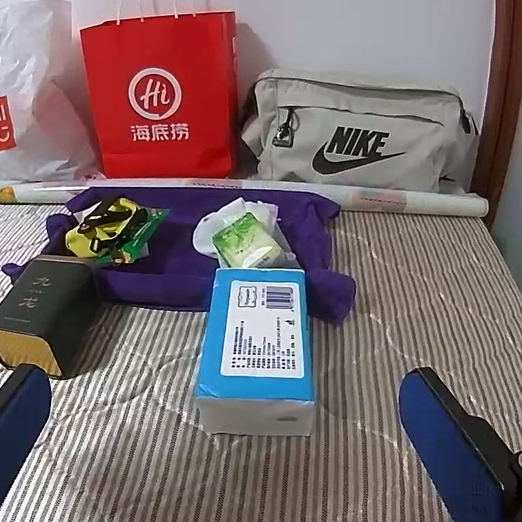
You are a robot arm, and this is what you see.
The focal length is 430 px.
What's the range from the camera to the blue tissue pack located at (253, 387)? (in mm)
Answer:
308 millimeters
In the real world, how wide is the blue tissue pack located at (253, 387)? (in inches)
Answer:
3.5 inches
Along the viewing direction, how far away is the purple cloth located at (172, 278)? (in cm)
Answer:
45.4 centimeters
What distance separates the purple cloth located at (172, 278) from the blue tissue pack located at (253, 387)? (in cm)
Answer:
18.1 centimeters
